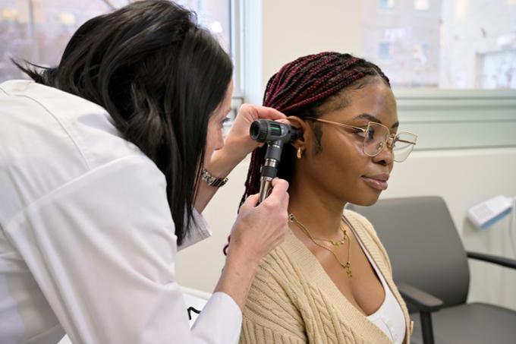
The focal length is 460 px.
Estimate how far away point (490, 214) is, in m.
2.309
